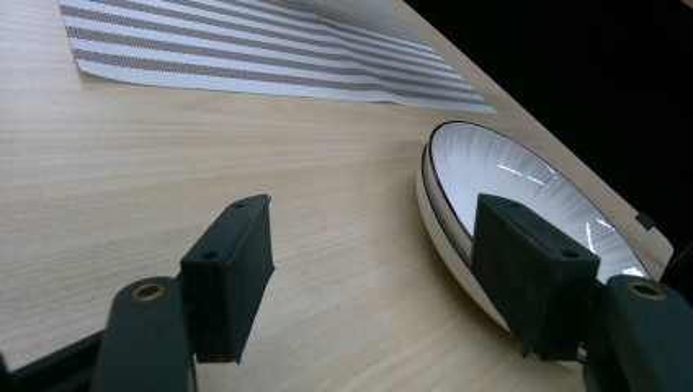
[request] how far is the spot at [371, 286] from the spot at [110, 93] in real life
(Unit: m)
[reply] 0.161
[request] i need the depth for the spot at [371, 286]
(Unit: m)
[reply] 0.173
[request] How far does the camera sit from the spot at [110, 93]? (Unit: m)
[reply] 0.175
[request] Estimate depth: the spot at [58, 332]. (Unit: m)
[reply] 0.105
